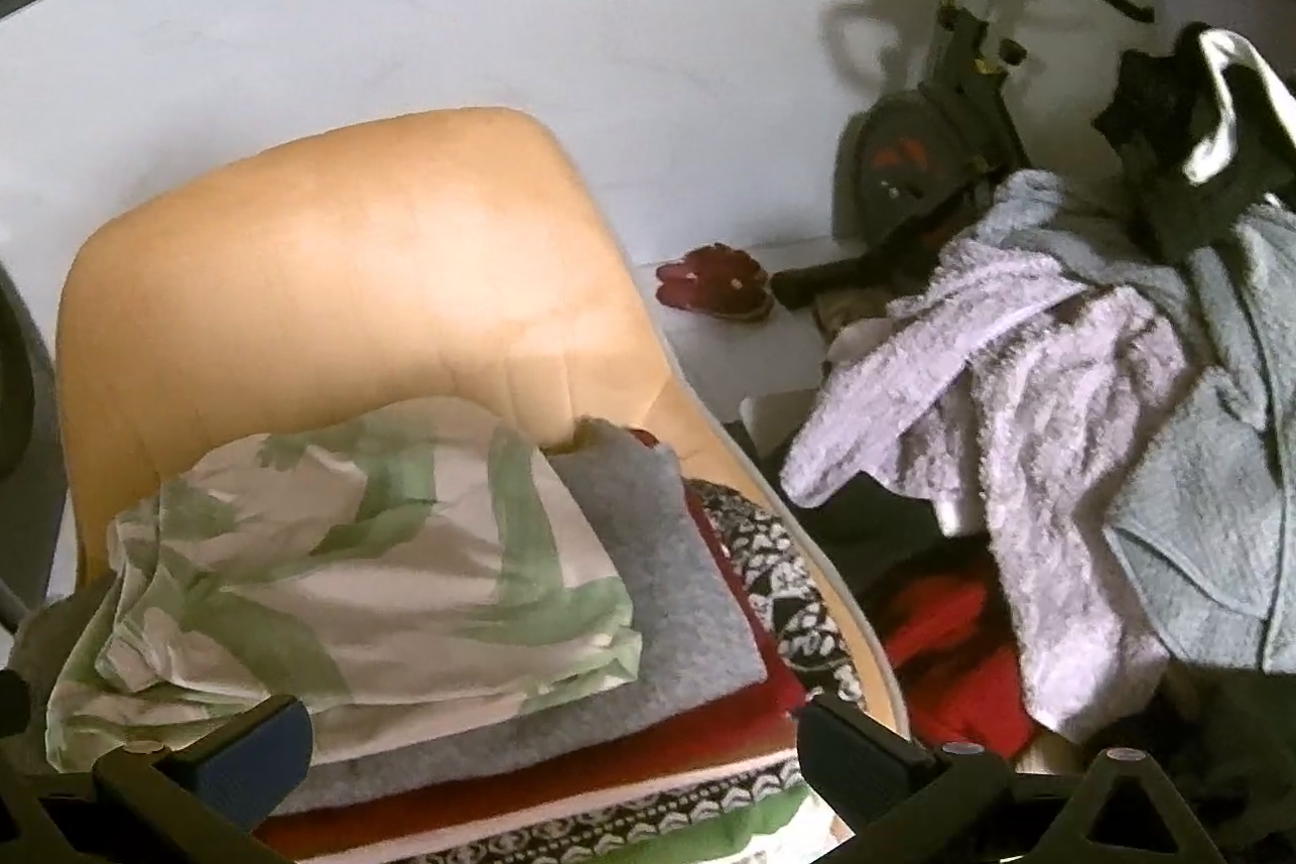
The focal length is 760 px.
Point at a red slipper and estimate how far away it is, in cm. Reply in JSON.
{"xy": [709, 277], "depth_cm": 162.9}
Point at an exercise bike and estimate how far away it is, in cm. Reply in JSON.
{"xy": [942, 143], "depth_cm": 120.6}
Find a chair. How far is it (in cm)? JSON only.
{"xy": [346, 262], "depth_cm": 49.9}
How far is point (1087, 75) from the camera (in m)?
1.035
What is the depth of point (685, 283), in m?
1.653
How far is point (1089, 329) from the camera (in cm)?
38.6
